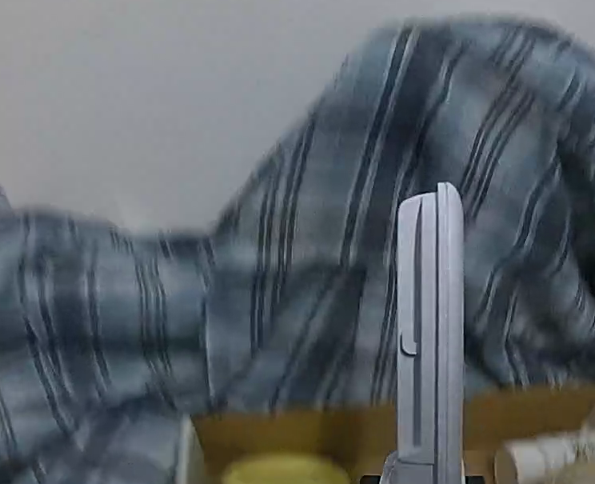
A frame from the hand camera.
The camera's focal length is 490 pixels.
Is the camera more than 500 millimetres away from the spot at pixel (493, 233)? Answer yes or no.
no

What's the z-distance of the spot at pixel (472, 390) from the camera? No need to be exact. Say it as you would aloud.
two hundred sixty-eight millimetres

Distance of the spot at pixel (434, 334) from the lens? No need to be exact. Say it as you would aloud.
eighty millimetres

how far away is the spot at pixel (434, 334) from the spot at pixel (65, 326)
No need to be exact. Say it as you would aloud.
two hundred forty-three millimetres

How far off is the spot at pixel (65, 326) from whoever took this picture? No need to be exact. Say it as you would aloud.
two hundred sixty-one millimetres

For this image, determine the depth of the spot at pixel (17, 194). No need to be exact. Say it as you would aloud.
three hundred ninety-six millimetres

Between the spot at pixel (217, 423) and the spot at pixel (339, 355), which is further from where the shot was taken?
the spot at pixel (339, 355)

